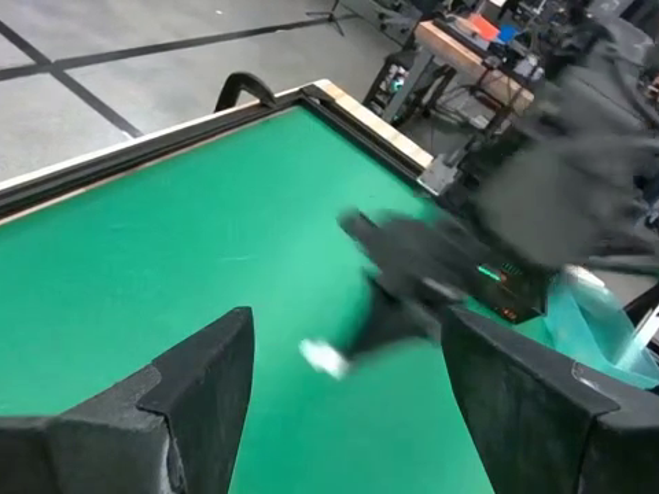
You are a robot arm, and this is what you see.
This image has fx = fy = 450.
Prompt: how far away is the surface at (372, 50) from the camera in this shot
Report lengths in millimeters. Reply in plain English.
Response: The distance from the camera to the surface at (372, 50) is 3818 millimetres.

Prompt: The surface at (227, 235) — depth? Report lengths in millimeters. Reply in plain English.
Response: Along the camera's viewing axis, the surface at (227, 235) is 555 millimetres out.

Prompt: Calculate the distance from the surface at (173, 111) to the surface at (235, 353). Report lengths in millimeters. Reply in plain English.
Response: distance from the surface at (173, 111) to the surface at (235, 353) is roughly 2101 millimetres

Prompt: How far back from the lens is the surface at (139, 161)? Report lengths in millimeters. Reply in plain English.
Response: The depth of the surface at (139, 161) is 573 millimetres.

Prompt: Distance of the surface at (429, 391) from camera < 1000 millimetres?
Response: yes

